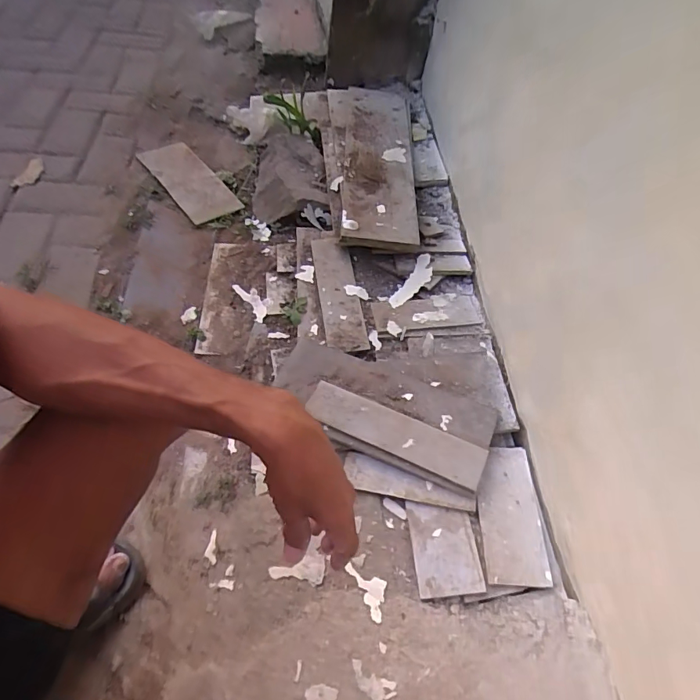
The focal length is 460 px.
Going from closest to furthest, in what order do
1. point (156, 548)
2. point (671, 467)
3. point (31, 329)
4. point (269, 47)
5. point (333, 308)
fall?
point (31, 329) → point (671, 467) → point (156, 548) → point (333, 308) → point (269, 47)

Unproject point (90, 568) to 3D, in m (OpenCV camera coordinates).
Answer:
(-0.213, 0.180, 0.382)

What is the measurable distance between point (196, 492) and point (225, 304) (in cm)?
38.1

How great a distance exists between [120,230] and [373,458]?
0.794m

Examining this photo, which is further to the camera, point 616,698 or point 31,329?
point 616,698

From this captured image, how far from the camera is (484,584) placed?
608mm

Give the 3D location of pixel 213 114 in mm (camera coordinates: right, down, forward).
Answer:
(-417, -718, 1419)

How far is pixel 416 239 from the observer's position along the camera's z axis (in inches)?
36.64

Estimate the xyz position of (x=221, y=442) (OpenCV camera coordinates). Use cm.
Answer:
(-20.6, 14.9, 74.8)

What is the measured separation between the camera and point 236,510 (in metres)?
0.687

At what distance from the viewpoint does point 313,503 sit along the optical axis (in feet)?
1.117

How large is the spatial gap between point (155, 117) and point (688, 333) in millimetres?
1456

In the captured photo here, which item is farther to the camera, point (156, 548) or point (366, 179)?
point (366, 179)

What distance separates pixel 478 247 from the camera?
3.073 ft

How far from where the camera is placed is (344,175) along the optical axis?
1.042m

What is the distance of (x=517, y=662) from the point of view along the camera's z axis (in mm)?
561

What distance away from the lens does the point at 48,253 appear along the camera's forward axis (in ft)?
3.223

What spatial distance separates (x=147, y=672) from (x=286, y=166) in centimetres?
103.1

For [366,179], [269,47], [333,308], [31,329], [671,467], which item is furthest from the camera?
[269,47]

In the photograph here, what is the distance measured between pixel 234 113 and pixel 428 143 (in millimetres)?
562

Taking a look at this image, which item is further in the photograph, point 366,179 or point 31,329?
point 366,179

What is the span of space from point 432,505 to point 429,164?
2.772 feet

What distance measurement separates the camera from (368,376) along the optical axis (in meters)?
0.783
